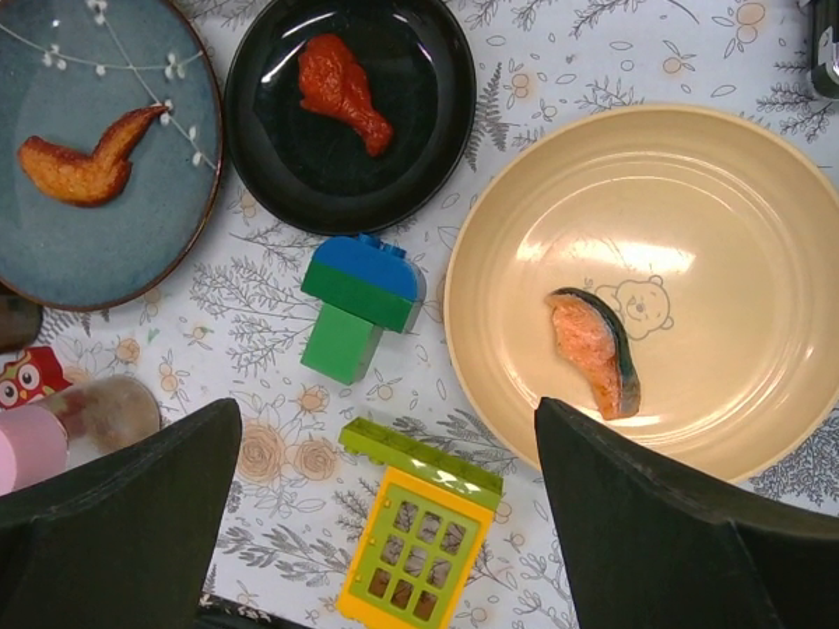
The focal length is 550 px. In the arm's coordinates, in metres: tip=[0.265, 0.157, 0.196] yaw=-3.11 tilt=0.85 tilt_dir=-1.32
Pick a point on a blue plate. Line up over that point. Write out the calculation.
Blue plate: pixel (42, 70)
Going straight down, the gripper lands at: (459, 364)
Offset right in the picture ~ -0.280 m
Offset up in the picture ~ 0.191 m
Picture right, in the arm's axes = (cos(yaw), sin(yaw)) = (cos(-3.11), sin(-3.11)) = (-1.000, -0.032)
Picture up, in the arm's axes = (-sin(yaw), cos(yaw)) = (0.032, -1.000)
Move = offset right * picture right + offset up * picture up = -0.280 * (-1.000, -0.032) + 0.191 * (0.032, -1.000) = (0.286, -0.182) m
Target = tip + move = (0.265, 0.157) + (0.286, -0.182) = (0.551, -0.025) m
Distance to move = sqrt(0.286**2 + (-0.182)**2) = 0.339 m
Already lined up (within 0.02 m)? 0.339 >= 0.02, so no
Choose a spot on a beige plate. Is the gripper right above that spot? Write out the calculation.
Beige plate: pixel (681, 213)
Going straight down, the gripper lands at: (459, 364)
Offset right in the picture ~ 0.115 m
Offset up in the picture ~ 0.080 m
Picture right, in the arm's axes = (cos(yaw), sin(yaw)) = (cos(-3.11), sin(-3.11)) = (-1.000, -0.032)
Picture up, in the arm's axes = (-sin(yaw), cos(yaw)) = (0.032, -1.000)
Move = offset right * picture right + offset up * picture up = 0.115 * (-1.000, -0.032) + 0.080 * (0.032, -1.000) = (-0.112, -0.084) m
Target = tip + move = (0.265, 0.157) + (-0.112, -0.084) = (0.153, 0.073) m
Distance to move = sqrt((-0.112)**2 + (-0.084)**2) = 0.140 m
Lined up (within 0.02 m)? 0.140 >= 0.02, so no
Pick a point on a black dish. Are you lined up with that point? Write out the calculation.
Black dish: pixel (305, 167)
Going straight down, the gripper lands at: (459, 364)
Offset right in the picture ~ -0.095 m
Offset up in the picture ~ 0.116 m
Picture right, in the arm's axes = (cos(yaw), sin(yaw)) = (cos(-3.11), sin(-3.11)) = (-1.000, -0.032)
Picture up, in the arm's axes = (-sin(yaw), cos(yaw)) = (0.032, -1.000)
Move = offset right * picture right + offset up * picture up = -0.095 * (-1.000, -0.032) + 0.116 * (0.032, -1.000) = (0.099, -0.113) m
Target = tip + move = (0.265, 0.157) + (0.099, -0.113) = (0.364, 0.044) m
Distance to move = sqrt(0.099**2 + (-0.113)**2) = 0.150 m
Lined up (within 0.02 m)? 0.150 >= 0.02, so no
